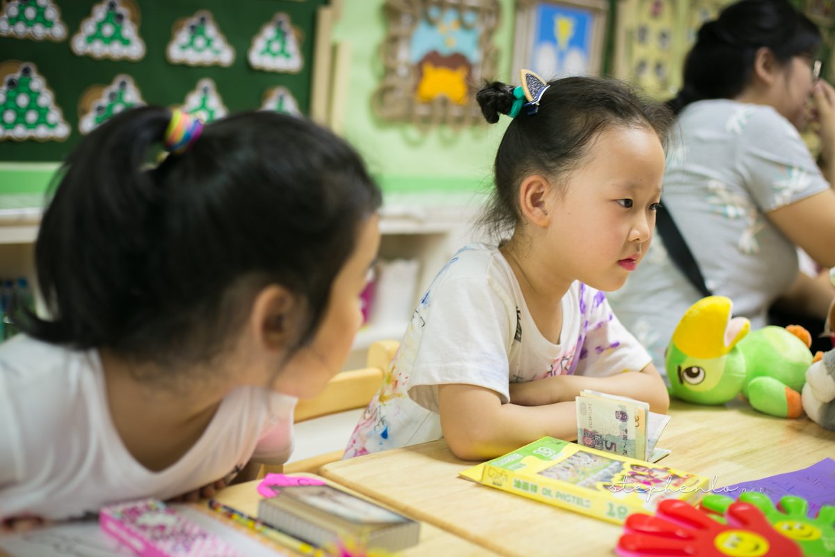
The paint-splattered white t-shirt @ column 485, row 347 lies at a distance from the green plush toy @ column 735, row 361 of about 1.1 feet.
The green plush toy @ column 735, row 361 has a depth from the camera of 4.4 feet.
The range from the camera to the paint-splattered white t-shirt @ column 485, row 347 is 3.8 feet.
The range from the camera to the surface at column 550, row 328 is 4.1 feet.
The surface at column 639, row 144 lies at roughly 3.9 feet from the camera.
The surface at column 712, row 280 is at a depth of 5.2 feet.
The surface at column 76, row 113 sits 5.8 feet from the camera.
